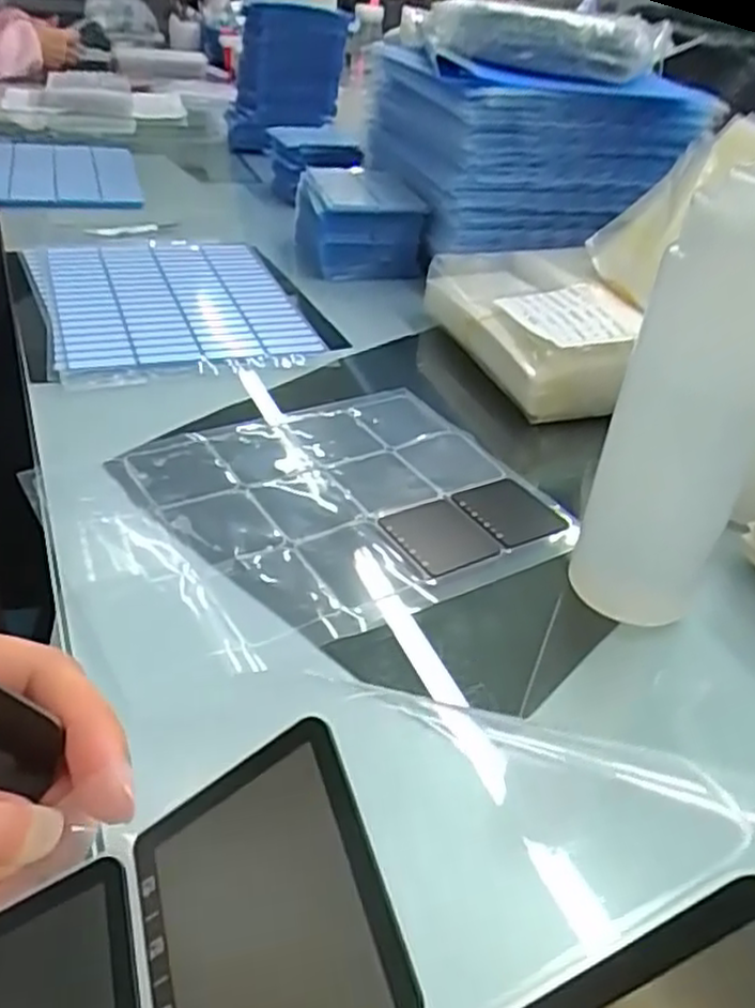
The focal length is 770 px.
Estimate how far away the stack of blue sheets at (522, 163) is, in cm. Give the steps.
Opposite edges: (375, 70), (723, 115)
Physical size ≈ 35.7 cm
Apparent size = √((723 − 375)² + (115 − 70)²) = 351 px
Depth = focal length × physical size / apparent size = 770 × 35.7 / 351 = 78.3 cm
